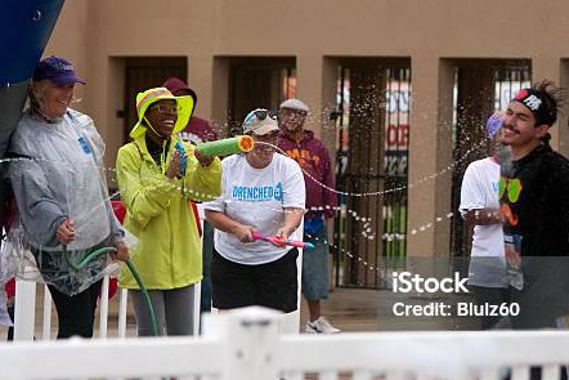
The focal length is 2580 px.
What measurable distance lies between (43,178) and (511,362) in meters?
4.48

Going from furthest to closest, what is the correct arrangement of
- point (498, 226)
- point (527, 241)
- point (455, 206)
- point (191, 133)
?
point (455, 206) > point (191, 133) > point (498, 226) > point (527, 241)

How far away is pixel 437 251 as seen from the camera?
2164 centimetres

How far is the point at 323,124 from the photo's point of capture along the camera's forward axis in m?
22.4

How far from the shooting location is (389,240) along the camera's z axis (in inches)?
897

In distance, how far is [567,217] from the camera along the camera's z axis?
9.66m

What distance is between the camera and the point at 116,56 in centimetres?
2369

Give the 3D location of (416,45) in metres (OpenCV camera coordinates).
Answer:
(1.10, -1.21, 21.56)

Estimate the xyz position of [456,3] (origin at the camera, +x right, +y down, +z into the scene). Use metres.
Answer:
(1.42, -1.54, 21.27)

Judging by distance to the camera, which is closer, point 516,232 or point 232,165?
point 516,232

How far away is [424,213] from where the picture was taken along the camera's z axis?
21777 mm

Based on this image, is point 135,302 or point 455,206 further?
point 455,206

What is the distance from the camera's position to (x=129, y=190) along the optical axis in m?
11.9

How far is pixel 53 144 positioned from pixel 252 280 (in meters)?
2.29

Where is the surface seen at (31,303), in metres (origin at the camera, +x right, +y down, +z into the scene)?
(-1.21, 0.54, 12.34)

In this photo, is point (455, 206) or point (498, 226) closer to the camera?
point (498, 226)

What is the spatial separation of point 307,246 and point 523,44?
8007 mm

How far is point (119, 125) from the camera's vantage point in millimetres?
24063

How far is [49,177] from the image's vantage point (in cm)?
1092

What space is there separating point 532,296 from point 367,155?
12.8 m

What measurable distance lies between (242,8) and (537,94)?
41.8ft

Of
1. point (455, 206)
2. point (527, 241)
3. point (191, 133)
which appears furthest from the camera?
point (455, 206)

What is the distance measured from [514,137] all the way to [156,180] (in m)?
2.44
